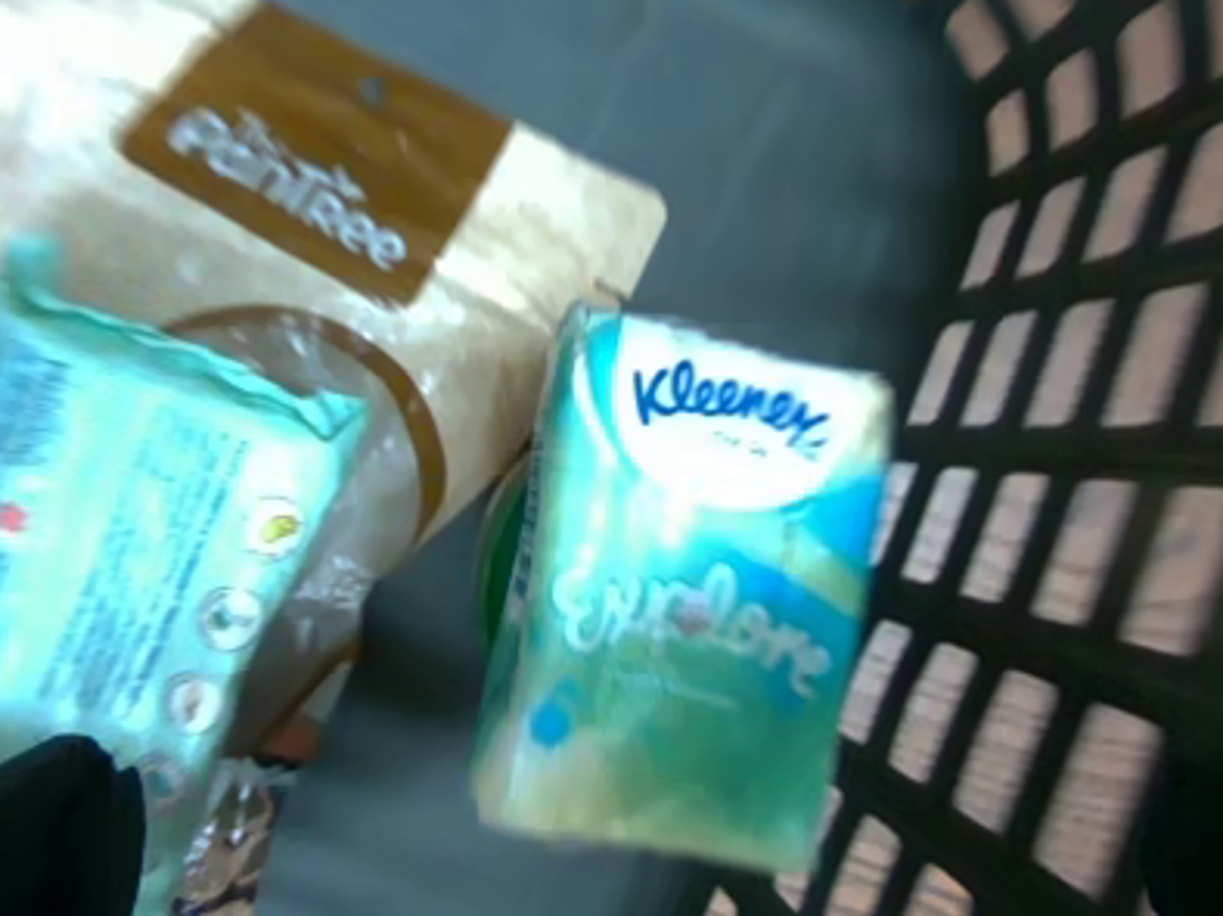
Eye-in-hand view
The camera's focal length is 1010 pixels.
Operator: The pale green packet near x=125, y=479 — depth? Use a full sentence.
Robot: The range from the camera to the pale green packet near x=125, y=479 is 0.18 metres.
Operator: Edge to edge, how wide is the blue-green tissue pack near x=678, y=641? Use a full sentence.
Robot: The true width of the blue-green tissue pack near x=678, y=641 is 0.05 metres.
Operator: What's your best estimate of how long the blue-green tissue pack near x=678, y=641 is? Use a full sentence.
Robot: Along its longest axis, the blue-green tissue pack near x=678, y=641 measures 0.07 metres.
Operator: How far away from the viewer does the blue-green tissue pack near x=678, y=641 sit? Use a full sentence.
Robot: Looking through the camera, the blue-green tissue pack near x=678, y=641 is about 0.15 metres away.
